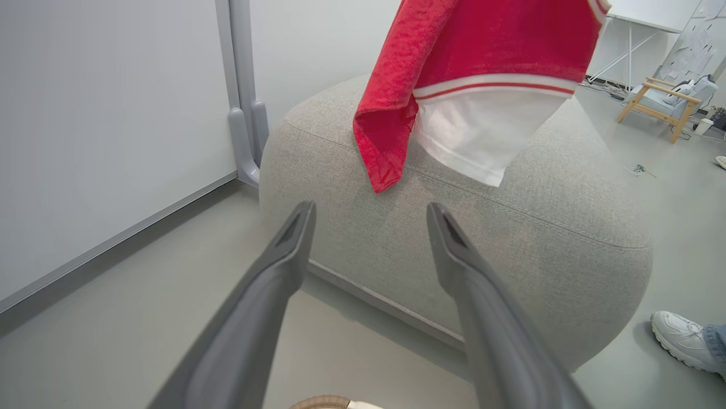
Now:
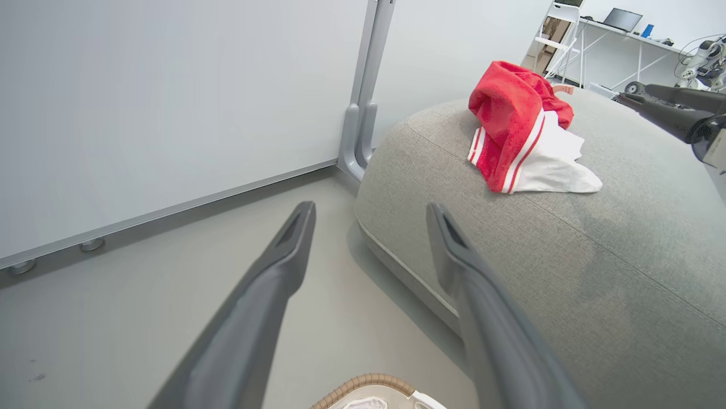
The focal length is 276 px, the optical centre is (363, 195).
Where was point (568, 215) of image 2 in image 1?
[455, 178]
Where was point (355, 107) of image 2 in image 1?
[238, 111]
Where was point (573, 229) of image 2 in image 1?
[462, 191]
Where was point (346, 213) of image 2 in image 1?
[261, 227]
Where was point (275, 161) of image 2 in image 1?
[157, 192]
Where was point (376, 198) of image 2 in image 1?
[275, 207]
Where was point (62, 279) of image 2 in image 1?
out of view
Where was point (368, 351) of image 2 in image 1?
[312, 367]
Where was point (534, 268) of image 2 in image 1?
hidden
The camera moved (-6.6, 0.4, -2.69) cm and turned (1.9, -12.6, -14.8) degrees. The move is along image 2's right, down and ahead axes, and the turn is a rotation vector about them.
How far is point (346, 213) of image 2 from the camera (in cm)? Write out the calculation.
Match in image 1: (261, 227)
Lens distortion: small
Corrected for the turn = (261, 227) rotated by (-1.9, 12.6, 14.8) degrees = (319, 216)
Shift in x = 319 − 346 = -27 px
Pixels from centre = 319 − 363 = -44 px
Depth = (focal length × move right − pixels from centre × move ahead) ÷ shift = (276 × (-6.6) − (-44) × (-2.69)) ÷ (-27) = (-1821.6 − 118.36) ÷ (-27) = -1939.96 ÷ (-27) = 71.9 cm
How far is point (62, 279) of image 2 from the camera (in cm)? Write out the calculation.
Match in image 1: out of view, so can't triangulate
Depth ≈ 43.8 cm
